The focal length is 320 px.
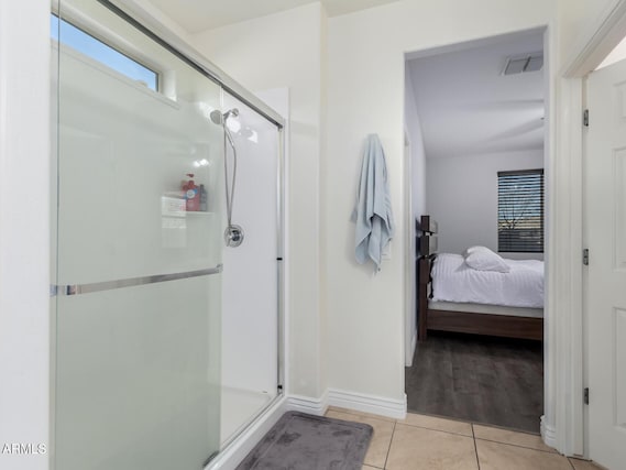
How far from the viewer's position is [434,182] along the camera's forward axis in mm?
6031

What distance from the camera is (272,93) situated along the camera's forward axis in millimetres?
2087

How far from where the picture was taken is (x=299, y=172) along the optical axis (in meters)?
2.04

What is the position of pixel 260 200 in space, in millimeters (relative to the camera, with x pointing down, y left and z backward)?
(-217, 335, -2065)

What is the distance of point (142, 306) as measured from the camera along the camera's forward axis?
3.96 feet

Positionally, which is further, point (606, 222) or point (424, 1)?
point (424, 1)

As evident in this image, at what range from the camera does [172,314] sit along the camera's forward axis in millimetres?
1308

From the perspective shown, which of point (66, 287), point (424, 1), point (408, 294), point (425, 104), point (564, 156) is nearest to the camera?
point (66, 287)

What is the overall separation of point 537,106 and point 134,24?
410cm

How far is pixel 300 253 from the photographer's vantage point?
2.04m

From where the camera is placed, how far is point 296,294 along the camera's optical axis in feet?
6.67

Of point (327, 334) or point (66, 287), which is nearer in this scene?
point (66, 287)

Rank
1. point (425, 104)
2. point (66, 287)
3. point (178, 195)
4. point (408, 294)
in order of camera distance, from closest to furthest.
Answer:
point (66, 287), point (178, 195), point (408, 294), point (425, 104)

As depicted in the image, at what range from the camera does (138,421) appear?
119cm

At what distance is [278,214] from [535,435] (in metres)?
1.91

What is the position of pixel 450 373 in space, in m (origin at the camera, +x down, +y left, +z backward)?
(1.11, -1.10, -2.55)

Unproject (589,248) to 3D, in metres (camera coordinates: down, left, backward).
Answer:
(0.06, -1.35, -1.55)

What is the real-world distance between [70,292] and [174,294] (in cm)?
37

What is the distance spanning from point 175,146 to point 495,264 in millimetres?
3210

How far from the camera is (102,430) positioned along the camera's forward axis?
1114 millimetres

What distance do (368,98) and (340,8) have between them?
1.97 ft

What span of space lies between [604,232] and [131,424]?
85.3 inches

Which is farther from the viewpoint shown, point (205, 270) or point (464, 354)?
point (464, 354)
